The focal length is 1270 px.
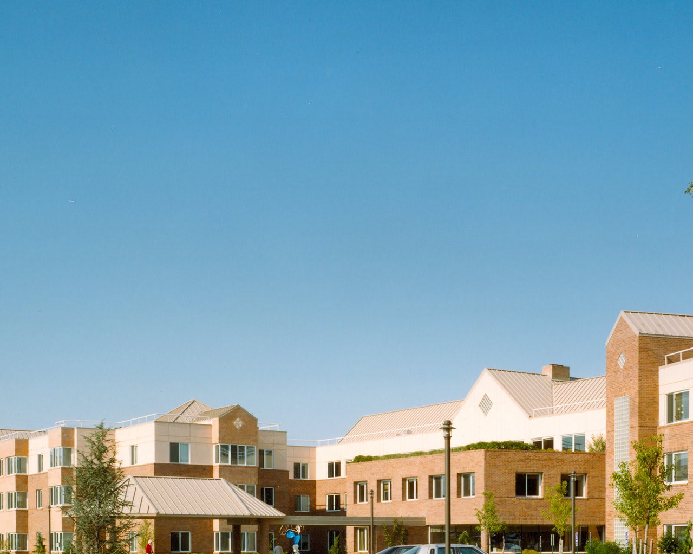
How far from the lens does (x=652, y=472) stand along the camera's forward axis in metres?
45.1

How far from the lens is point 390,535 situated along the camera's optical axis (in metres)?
72.0

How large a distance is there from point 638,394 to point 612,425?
3.15 meters

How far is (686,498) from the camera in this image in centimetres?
5169

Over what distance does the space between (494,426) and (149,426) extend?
851 inches

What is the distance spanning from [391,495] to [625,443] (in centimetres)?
2227

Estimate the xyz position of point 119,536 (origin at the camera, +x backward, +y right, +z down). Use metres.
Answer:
(-55.33, -9.50, 10.90)

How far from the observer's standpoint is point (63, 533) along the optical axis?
3173 inches

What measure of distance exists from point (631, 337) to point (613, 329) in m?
1.63

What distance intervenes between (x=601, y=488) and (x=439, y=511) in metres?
10.0

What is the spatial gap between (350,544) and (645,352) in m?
28.2

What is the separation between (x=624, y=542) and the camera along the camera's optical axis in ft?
188

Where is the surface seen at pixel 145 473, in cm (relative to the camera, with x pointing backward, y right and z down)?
(-8121, -1237, 1214)

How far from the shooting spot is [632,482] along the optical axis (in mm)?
44196

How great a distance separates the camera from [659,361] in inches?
2250

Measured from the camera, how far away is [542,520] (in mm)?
65998

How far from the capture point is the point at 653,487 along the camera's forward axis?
4434cm

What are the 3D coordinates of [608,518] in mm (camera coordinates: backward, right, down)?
(-62545, 12890, 11844)
